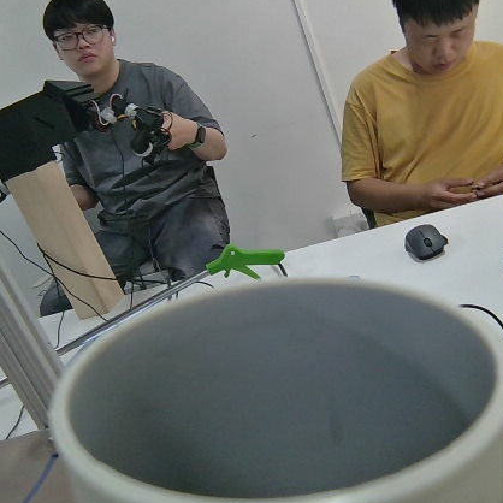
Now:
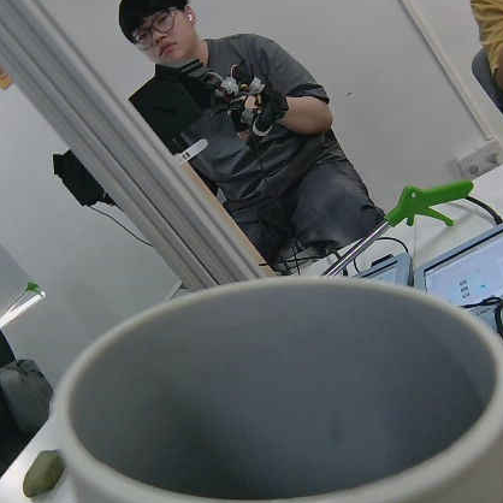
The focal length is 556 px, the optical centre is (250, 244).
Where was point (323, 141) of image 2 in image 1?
[201, 177]
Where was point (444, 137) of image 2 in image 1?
[326, 196]
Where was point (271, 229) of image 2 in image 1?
[136, 245]
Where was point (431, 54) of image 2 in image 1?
[329, 121]
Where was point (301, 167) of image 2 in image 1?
[175, 197]
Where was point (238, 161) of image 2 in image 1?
[121, 179]
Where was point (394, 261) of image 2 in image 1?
hidden
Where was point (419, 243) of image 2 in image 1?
hidden
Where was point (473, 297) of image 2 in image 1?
hidden
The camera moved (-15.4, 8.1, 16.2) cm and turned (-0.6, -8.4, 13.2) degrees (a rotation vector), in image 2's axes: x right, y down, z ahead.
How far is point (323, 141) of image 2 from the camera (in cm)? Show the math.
Same point in image 1: (201, 177)
Lens distortion: small
Corrected for the turn = (201, 177) rotated by (0.6, 8.4, -13.2) degrees = (267, 175)
Parallax in x = 267 - 323 = -56 px
Pixels from centre = 267 - 250 = 17 px
Depth = (focal length * move right - pixels from centre * move ahead) / parallax = (556 * (-15.4) - 17 * 16.2) / (-56) = (-8562.4 - 275.4) / (-56) = -8837.8 / (-56) = 157.8 cm
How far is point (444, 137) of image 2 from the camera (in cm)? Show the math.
Same point in image 1: (326, 196)
Lens distortion: small
Corrected for the turn = (326, 196) rotated by (0.6, 8.4, -13.2) degrees = (396, 162)
Parallax in x = 396 - 444 = -48 px
Pixels from centre = 396 - 250 = 146 px
Depth = (focal length * move right - pixels from centre * move ahead) / parallax = (556 * (-15.4) - 146 * 16.2) / (-48) = (-8562.4 - 2365.2) / (-48) = -10927.6 / (-48) = 227.7 cm
